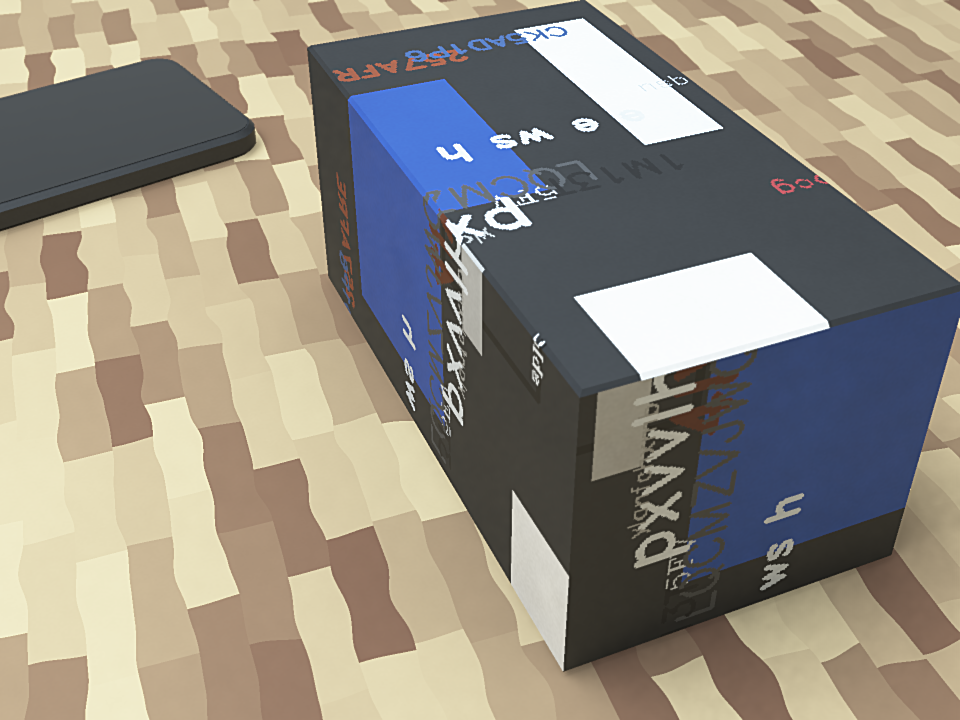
**Question:** Compute the depth of the box at (623, 320) in camera coordinates. Use m.
**Answer:** The camera is 0.196m from the box at (623, 320).

**Question:** Please give distance of the surface at (358, 369) from the box at (623, 320). Use m.
**Answer:** Best guess: 0.110m.

**Question:** depth of the surface at (546, 89)
Use m.
**Answer:** Around 0.264m.

**Question:** The surface at (358, 369) is how far from the camera (m)?
**Answer:** I'd estimate 0.293m.

**Question:** Please estimate how far the surface at (569, 489) lies from the surface at (830, 448). Use m.
**Answer:** Looks like 0.051m.

**Question:** how far away is the surface at (698, 657) from the camera in this shot
Use m.
**Answer:** Approximately 0.224m.

